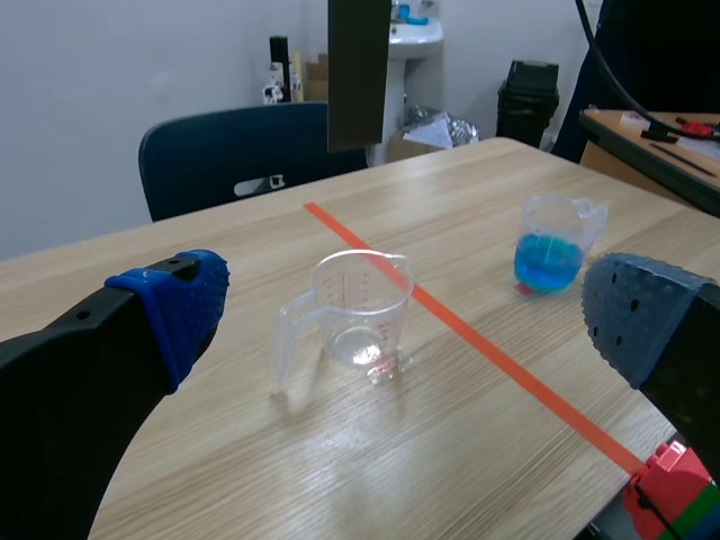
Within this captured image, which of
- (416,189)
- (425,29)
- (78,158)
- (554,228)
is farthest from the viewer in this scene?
(425,29)

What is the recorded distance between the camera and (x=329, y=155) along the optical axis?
93.7 cm

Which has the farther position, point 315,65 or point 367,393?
point 315,65

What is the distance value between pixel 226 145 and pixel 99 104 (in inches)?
22.27

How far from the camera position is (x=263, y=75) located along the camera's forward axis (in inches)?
78.36

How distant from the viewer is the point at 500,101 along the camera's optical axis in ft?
8.179

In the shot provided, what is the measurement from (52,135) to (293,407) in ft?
3.384

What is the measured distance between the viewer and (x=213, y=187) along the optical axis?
82.3 cm

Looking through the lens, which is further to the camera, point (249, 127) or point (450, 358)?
point (249, 127)

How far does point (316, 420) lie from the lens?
0.377 metres

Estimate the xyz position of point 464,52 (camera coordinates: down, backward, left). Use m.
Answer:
(-1.306, -2.542, -0.581)

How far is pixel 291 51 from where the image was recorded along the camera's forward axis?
2.439 metres

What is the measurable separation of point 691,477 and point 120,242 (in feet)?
2.107

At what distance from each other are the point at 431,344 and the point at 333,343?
109mm

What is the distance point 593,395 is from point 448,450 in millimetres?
156

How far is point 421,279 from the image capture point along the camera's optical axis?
544 mm

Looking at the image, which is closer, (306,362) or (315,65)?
(306,362)

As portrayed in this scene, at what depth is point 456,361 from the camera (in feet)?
1.434

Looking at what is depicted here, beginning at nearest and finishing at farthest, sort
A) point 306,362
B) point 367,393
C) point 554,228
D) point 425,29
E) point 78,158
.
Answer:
point 367,393
point 306,362
point 554,228
point 78,158
point 425,29

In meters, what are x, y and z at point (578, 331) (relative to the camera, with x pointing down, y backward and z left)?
(0.058, -0.478, -0.234)

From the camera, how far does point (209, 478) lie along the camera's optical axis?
33.1 cm

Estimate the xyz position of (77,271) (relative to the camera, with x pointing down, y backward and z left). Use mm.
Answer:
(-7, -529, 346)

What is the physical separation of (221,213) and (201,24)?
3.871 feet
